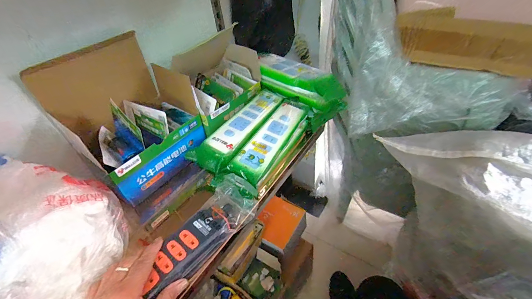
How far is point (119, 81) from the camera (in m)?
0.37
